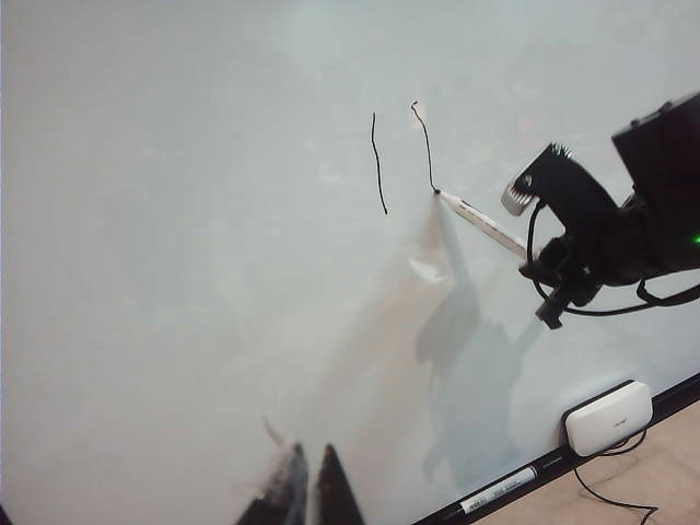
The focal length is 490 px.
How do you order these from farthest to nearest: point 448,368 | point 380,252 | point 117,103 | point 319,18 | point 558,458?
point 558,458 > point 448,368 > point 380,252 > point 319,18 > point 117,103

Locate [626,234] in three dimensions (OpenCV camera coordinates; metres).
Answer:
(0.202, -0.022, 0.378)

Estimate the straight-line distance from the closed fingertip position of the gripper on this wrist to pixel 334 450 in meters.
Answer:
0.495

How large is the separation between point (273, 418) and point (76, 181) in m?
0.298

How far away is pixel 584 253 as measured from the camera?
0.404m

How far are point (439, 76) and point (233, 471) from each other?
0.466 meters

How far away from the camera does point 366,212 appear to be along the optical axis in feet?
1.695

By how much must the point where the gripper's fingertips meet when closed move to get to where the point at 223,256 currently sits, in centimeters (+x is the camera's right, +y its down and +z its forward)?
(-12.2, -4.5, 38.5)

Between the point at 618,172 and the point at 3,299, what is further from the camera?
the point at 618,172

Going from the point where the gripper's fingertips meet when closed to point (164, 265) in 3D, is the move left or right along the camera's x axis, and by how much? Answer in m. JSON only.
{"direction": "left", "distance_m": 0.172}

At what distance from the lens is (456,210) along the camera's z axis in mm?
548

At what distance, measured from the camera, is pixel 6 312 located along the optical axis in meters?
0.431

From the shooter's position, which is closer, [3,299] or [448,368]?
[3,299]

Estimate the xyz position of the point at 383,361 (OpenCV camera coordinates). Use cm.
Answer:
(2.7, 11.0, 55.6)

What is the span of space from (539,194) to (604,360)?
14.29 inches

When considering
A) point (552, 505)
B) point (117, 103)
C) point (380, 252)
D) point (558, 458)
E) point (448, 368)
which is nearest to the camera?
point (117, 103)

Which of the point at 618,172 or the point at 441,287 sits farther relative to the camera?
the point at 618,172

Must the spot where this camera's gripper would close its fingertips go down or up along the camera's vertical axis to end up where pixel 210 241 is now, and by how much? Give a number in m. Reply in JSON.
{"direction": "up", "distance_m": 0.059}

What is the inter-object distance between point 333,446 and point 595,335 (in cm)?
36.5

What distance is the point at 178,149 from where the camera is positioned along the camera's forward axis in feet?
1.473

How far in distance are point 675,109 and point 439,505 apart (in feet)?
1.675

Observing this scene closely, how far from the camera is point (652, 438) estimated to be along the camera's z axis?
4.888ft

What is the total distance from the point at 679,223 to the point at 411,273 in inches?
10.45

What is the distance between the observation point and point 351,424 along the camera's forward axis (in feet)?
1.834

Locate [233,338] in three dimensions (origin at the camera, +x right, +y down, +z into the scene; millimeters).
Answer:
(-126, 75, 498)

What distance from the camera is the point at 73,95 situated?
0.415 meters

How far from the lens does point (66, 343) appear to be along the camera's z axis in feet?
1.479
